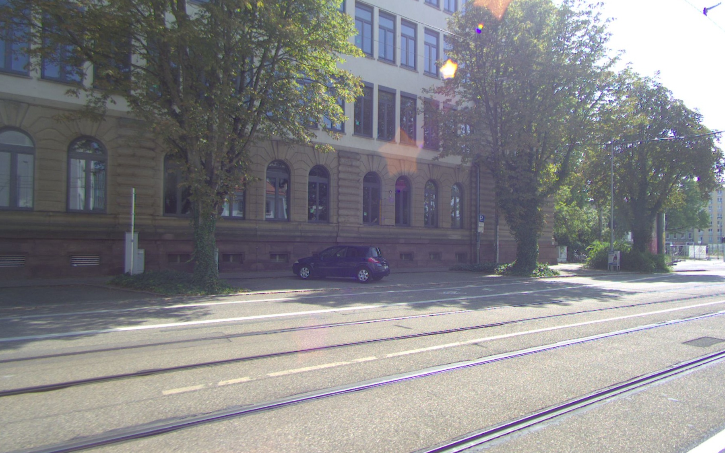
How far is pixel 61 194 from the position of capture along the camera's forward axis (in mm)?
15663

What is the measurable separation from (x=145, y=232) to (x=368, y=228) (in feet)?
36.0

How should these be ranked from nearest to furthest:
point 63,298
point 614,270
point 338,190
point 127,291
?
point 63,298
point 127,291
point 338,190
point 614,270

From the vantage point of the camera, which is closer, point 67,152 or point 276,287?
point 276,287

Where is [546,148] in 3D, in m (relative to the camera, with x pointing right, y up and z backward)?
(9.48, 3.86, -20.25)

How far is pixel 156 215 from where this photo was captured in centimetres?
1714

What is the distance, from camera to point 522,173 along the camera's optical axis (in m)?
20.1

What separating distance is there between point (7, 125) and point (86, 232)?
179 inches

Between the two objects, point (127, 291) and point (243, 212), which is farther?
point (243, 212)

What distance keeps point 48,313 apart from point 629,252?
29.8m

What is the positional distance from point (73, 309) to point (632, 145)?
2902 cm

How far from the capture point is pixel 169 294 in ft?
36.7

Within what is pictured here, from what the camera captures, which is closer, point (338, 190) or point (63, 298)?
point (63, 298)

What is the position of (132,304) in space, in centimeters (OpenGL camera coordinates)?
(-528, -172, -924)

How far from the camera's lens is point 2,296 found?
10460 millimetres

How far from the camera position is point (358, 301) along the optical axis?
9.82 metres

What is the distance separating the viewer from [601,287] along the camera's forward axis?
13560 mm

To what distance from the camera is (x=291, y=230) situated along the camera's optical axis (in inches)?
789

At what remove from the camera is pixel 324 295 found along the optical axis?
10.8 meters

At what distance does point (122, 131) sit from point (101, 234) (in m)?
4.10

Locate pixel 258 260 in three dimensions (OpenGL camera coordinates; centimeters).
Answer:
(-495, -157, -1903)

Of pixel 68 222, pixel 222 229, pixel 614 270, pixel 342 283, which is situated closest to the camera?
pixel 342 283

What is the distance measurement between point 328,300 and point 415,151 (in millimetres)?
16408
